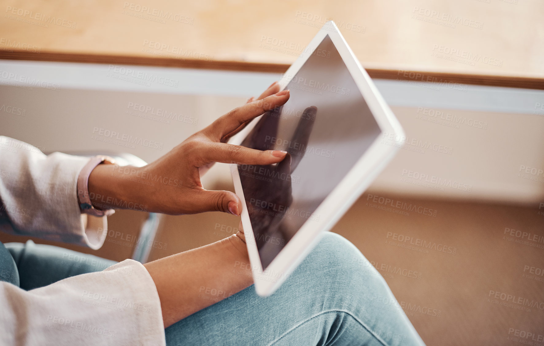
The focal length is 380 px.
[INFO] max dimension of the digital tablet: 19.1 cm
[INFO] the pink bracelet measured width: 6.0 cm
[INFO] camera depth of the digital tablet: 28.2 cm
